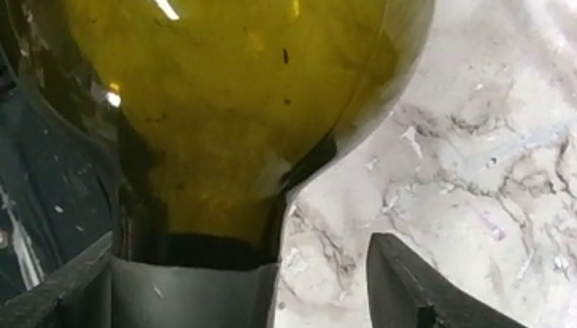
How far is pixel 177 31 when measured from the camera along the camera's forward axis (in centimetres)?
9.3

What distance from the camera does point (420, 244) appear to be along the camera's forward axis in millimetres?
371

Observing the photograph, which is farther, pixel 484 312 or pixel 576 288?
pixel 576 288

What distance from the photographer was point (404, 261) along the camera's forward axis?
0.123m

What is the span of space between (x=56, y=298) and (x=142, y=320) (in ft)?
0.045

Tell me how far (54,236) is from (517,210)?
10.73 inches

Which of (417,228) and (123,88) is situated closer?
(123,88)

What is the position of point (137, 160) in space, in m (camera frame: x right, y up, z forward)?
(-0.022, 0.001, 0.102)

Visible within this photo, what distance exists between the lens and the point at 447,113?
371mm

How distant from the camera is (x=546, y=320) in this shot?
0.353 metres

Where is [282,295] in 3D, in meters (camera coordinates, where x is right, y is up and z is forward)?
(-0.004, -0.073, 0.388)

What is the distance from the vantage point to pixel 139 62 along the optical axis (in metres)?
0.095

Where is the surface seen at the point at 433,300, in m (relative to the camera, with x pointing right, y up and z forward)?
(0.022, -0.020, 0.103)

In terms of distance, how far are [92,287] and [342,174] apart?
0.276 metres

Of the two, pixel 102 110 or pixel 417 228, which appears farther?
pixel 417 228

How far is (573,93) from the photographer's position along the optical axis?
0.356m

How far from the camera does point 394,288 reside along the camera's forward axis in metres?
0.117

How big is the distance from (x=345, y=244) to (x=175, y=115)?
0.959 ft

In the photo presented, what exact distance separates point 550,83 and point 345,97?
289 millimetres

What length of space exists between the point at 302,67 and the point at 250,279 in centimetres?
3.5

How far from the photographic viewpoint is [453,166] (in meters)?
0.369
